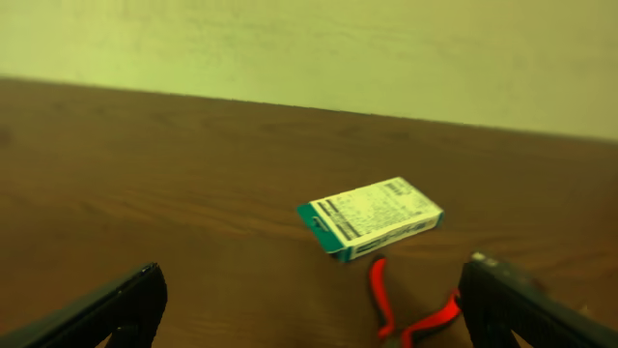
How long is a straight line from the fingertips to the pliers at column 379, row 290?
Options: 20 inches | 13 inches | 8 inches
8 inches
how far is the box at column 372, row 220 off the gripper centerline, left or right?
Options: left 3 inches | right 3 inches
right 3 inches
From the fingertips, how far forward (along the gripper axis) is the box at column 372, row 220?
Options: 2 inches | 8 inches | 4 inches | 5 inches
8 inches
